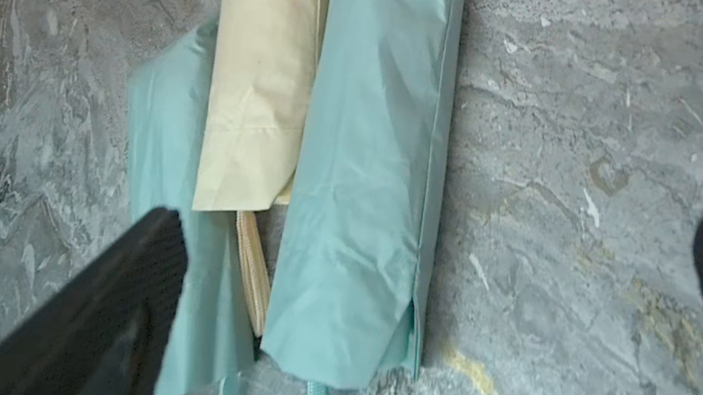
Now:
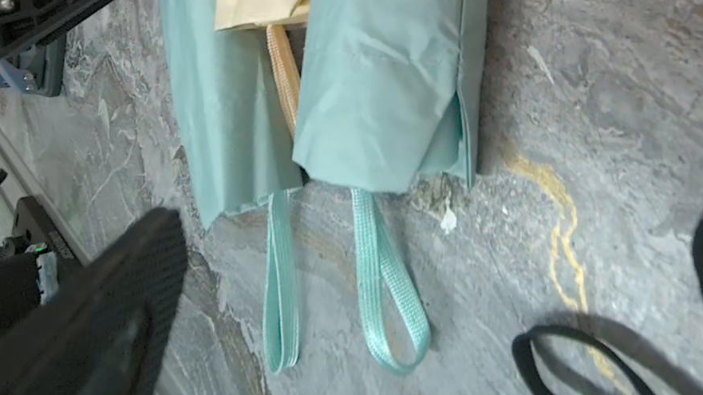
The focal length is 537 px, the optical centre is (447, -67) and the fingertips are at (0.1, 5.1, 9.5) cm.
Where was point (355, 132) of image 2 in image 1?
[327, 333]
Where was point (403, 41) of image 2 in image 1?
[372, 251]
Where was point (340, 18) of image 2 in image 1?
[322, 227]
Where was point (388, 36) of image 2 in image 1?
[360, 246]
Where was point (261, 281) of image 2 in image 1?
out of view
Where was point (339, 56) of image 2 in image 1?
[318, 260]
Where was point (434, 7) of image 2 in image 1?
[400, 223]
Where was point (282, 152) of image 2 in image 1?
[242, 334]
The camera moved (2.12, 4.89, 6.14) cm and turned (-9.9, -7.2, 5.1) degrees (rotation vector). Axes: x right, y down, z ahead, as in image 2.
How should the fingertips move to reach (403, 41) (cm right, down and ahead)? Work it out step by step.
Same point in image 1: (372, 251)
Lens distortion: small, but non-square pixels can throw off triangulation
Estimated depth: about 17.1 cm
Right of the camera: about -1.4 cm
Down from the camera: about 3.2 cm
Offset = (right, down, depth) - fingertips = (-1.4, 3.2, 17.1) - (0.1, 5.1, 9.5) = (-1.5, -1.9, 7.6) cm
Between the fingers? no
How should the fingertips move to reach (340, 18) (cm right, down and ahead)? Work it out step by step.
Same point in image 1: (322, 227)
Lens distortion: small, but non-square pixels can throw off triangulation
Estimated depth: about 17.9 cm
Right of the camera = (x - centre x) * depth / focal length = (340 - 447) * 17.9 / 537 = -3.6 cm
Down from the camera = (y - centre y) * depth / focal length = (18 - (-67)) * 17.9 / 537 = 2.8 cm
Offset = (right, down, depth) - fingertips = (-3.6, 2.8, 17.9) - (0.1, 5.1, 9.5) = (-3.7, -2.3, 8.4) cm
Between the fingers? no
